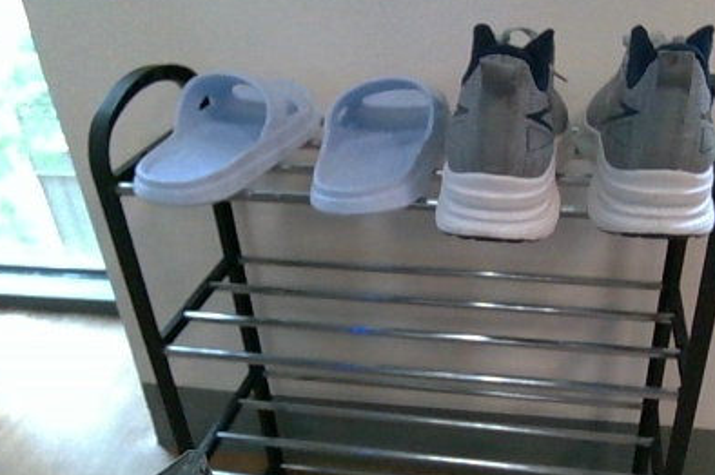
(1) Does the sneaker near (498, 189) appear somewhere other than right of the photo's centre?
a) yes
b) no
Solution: b)
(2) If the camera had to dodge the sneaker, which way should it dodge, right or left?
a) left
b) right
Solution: a)
